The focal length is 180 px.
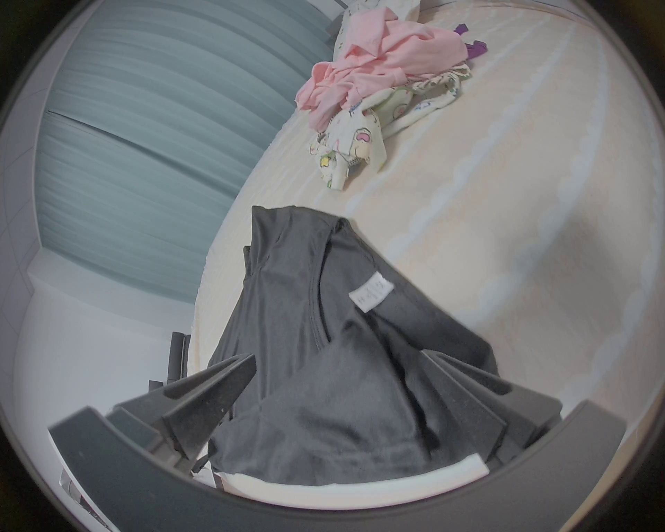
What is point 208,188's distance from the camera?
1.259m

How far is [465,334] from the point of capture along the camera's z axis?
0.085 metres

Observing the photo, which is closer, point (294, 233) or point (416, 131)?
point (416, 131)

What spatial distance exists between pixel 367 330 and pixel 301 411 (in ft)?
0.336

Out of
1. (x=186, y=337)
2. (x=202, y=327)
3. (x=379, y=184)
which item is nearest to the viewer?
(x=379, y=184)

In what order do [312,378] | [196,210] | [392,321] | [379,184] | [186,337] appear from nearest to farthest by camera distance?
[392,321] < [312,378] < [379,184] < [196,210] < [186,337]

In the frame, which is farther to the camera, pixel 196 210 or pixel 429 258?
pixel 196 210

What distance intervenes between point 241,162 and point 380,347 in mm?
1609

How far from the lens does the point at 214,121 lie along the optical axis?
92.7 centimetres

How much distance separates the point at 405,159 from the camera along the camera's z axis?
0.160m

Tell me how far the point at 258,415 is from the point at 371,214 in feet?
0.918

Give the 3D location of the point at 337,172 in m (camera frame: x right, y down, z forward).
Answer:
(0.006, -0.109, 0.195)

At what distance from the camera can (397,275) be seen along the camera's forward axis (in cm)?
13.1

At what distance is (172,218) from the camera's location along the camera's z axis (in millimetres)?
1281

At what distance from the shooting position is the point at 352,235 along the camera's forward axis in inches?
6.65

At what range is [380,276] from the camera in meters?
0.141

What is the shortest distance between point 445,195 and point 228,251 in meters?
0.706

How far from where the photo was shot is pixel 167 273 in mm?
1618

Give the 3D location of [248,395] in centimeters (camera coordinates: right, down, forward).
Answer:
(-12.7, 19.5, 22.2)

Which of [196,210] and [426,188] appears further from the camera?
[196,210]

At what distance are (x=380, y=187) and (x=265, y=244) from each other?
0.231 m

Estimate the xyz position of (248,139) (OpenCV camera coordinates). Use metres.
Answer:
(-0.640, -0.968, 1.121)

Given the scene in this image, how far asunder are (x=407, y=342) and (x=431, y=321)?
0.021 metres
